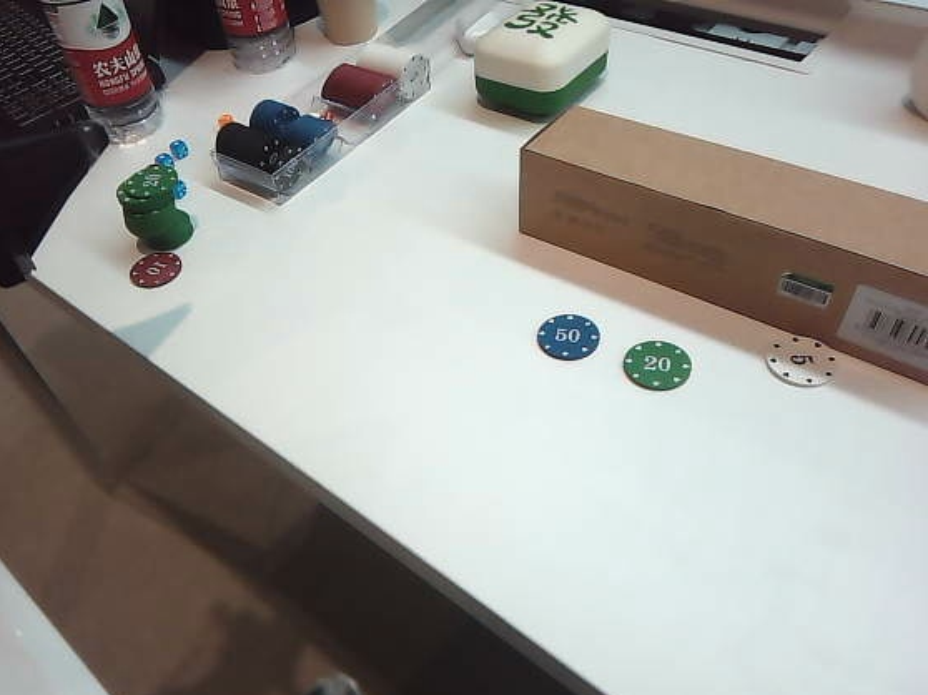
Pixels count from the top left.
<question>What's the actual width across the blue chip near (567, 335)?</question>
<answer>About 1.6 in, judging by the image.</answer>
<question>What is the direct line distance between the rectangular box near (729, 218) and the white chip near (802, 363)?</question>
<answer>Just about 3.7 in.</answer>
<question>The blue chip near (567, 335) to the bottle near (95, 60), how far?</question>
<answer>Roughly 18.6 in.</answer>
